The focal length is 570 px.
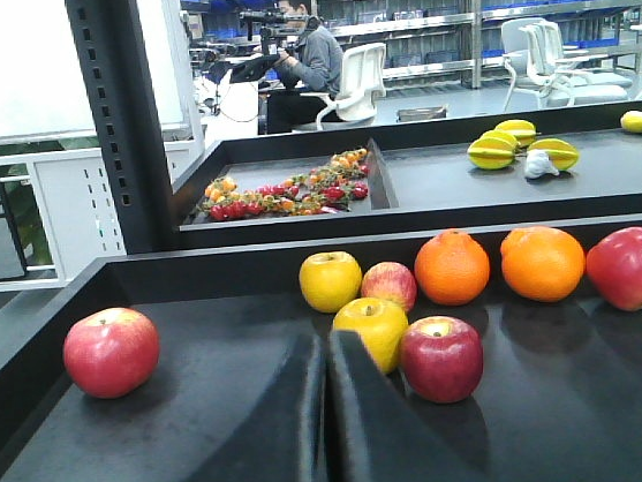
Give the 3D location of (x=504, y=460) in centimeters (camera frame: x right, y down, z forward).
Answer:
(15.4, 18.4, 48.4)

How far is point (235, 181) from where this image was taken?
1410mm

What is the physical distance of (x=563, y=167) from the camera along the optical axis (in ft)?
3.937

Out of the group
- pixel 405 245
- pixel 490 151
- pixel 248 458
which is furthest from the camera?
pixel 490 151

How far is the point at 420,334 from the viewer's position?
0.553 m

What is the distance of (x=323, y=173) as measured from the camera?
50.88 inches

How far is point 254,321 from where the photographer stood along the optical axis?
2.482ft

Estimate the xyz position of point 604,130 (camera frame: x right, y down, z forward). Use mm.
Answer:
(761, -295, 1529)

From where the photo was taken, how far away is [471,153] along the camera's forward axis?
1308 millimetres

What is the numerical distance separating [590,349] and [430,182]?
0.676 metres

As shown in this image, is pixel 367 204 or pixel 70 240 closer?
pixel 367 204

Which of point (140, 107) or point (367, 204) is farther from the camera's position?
point (367, 204)

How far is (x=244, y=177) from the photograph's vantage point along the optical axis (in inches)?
57.09

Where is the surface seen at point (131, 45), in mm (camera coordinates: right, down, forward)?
(-251, -261, 762)

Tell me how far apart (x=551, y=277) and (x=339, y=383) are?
25.66 inches

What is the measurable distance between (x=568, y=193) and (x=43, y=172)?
128.0cm

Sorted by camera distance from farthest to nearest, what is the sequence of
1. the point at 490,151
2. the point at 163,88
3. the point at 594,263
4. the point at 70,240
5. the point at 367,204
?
the point at 70,240, the point at 163,88, the point at 490,151, the point at 367,204, the point at 594,263

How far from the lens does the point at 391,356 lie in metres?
0.581

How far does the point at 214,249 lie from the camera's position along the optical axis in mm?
815

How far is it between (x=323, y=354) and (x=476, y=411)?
484 millimetres

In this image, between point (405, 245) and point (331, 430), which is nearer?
point (331, 430)

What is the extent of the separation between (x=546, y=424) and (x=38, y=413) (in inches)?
19.92

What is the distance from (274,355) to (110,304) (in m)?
0.266
